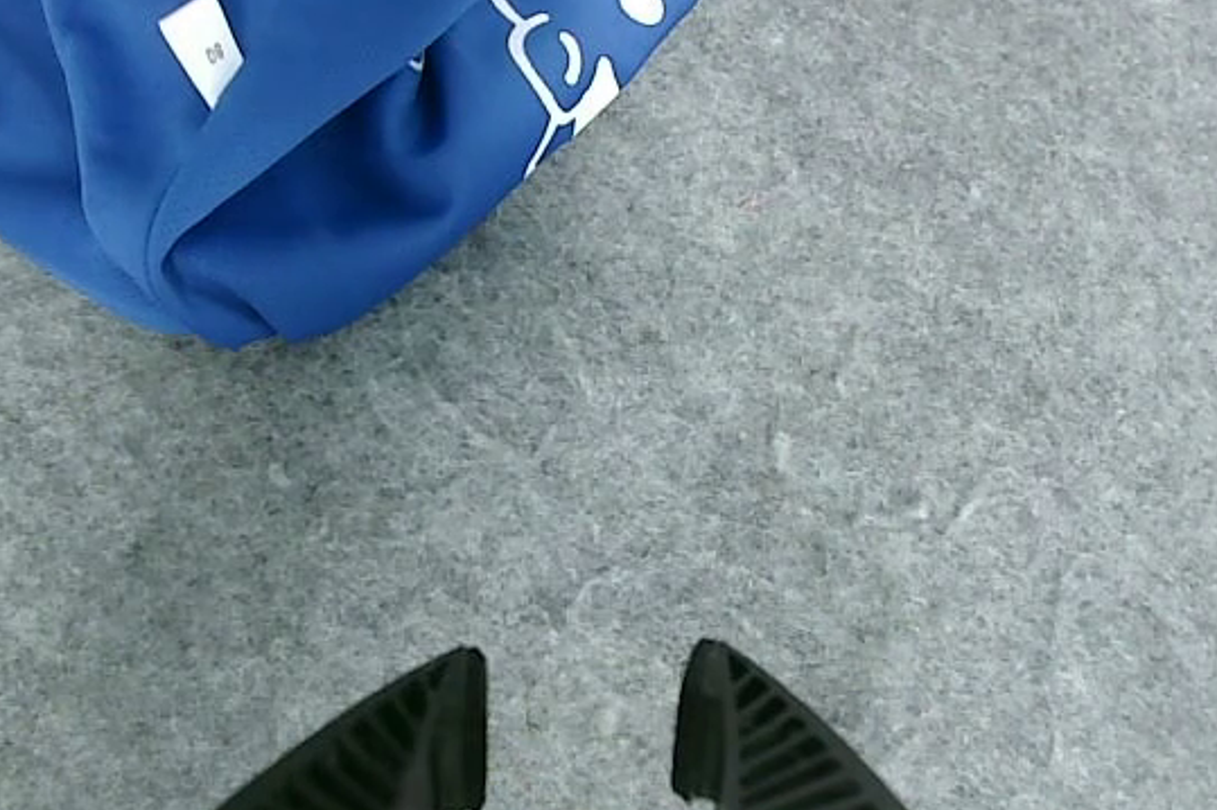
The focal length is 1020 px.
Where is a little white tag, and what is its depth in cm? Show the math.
Pixel: (202, 41)
Opposite edges: (182, 4), (227, 82)
Span in pixels = √((227 - 182)² + (82 - 4)²) = 90 px
Physical span ≈ 1.6 cm
Distance = focal length × physical span / span in pixels = 1020 × 1.6 / 90 = 18.1 cm
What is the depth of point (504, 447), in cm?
24.1
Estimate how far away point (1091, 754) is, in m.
0.249
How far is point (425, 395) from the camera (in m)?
0.241
